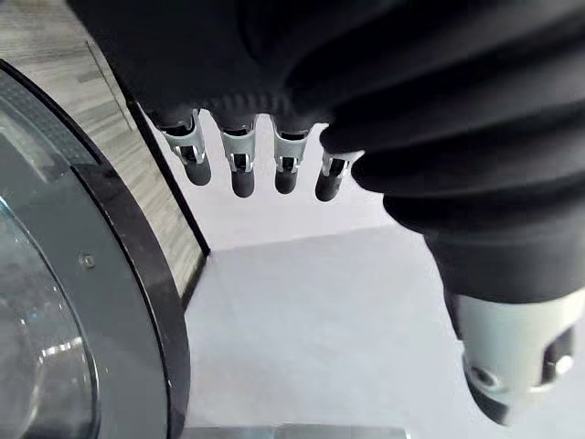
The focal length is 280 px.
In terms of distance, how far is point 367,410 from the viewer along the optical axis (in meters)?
0.780

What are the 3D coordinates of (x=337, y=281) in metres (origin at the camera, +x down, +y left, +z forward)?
(0.228, -0.166, 1.201)

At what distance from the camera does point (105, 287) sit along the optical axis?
12.3 cm

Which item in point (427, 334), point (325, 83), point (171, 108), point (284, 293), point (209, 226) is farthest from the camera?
point (209, 226)

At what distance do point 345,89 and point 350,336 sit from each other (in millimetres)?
1016

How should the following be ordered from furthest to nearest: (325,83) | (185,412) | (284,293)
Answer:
(284,293)
(185,412)
(325,83)

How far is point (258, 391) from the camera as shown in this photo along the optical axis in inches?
35.05

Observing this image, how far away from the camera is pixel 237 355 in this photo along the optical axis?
101.5cm

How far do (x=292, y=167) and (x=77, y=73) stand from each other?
108.6 centimetres

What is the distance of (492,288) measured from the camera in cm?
7.9

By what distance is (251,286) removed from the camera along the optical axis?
1.291 meters

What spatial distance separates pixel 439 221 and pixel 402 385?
2.993ft

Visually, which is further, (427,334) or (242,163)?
(427,334)

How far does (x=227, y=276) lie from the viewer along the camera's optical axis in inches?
54.59

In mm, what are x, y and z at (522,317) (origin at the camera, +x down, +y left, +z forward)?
(26, -66, 82)

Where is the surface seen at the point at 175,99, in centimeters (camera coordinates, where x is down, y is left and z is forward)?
(-4.1, 3.9, 8.8)

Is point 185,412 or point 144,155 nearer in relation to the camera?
point 185,412

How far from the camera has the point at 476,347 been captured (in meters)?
0.104

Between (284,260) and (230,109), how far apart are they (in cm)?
131.8

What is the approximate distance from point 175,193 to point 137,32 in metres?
1.385

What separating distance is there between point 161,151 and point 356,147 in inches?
54.87

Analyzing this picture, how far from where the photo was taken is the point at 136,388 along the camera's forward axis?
0.136 meters
